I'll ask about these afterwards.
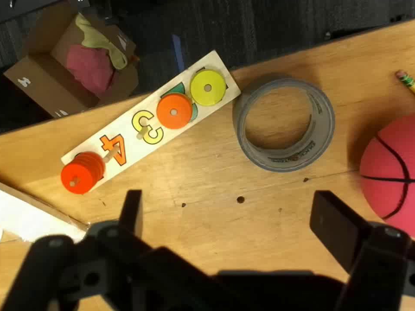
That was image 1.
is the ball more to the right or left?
right
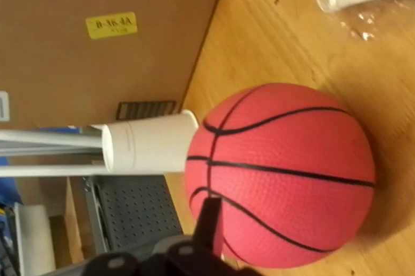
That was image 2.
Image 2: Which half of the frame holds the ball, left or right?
right
